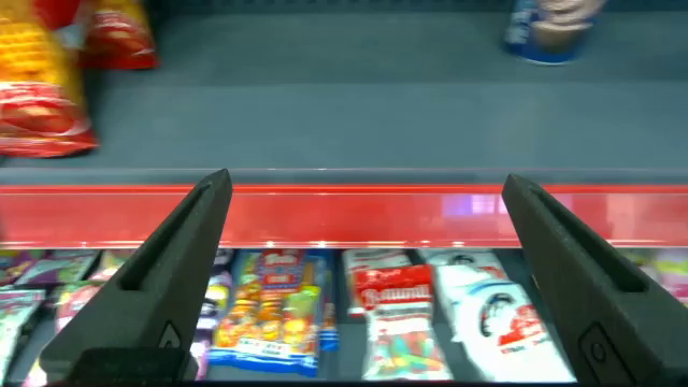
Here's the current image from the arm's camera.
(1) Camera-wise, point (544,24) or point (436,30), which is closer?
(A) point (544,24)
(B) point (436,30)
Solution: A
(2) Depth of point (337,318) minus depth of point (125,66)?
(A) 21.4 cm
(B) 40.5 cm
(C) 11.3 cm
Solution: A
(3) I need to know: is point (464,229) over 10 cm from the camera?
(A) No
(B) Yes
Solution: B
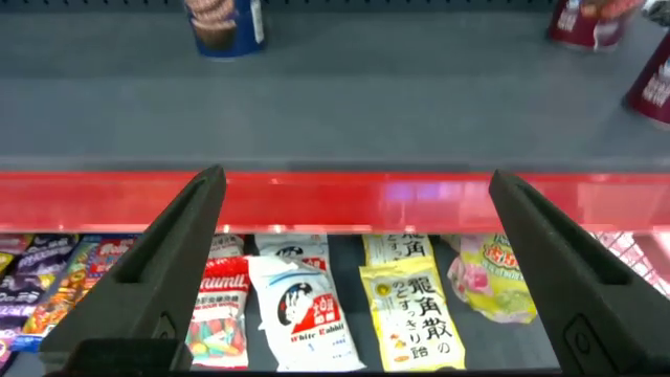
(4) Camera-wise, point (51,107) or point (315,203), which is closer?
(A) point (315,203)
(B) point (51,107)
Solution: A
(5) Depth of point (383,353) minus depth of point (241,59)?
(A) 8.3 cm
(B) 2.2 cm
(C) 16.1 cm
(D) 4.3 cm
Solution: C
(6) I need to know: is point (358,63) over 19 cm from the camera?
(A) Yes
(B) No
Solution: A
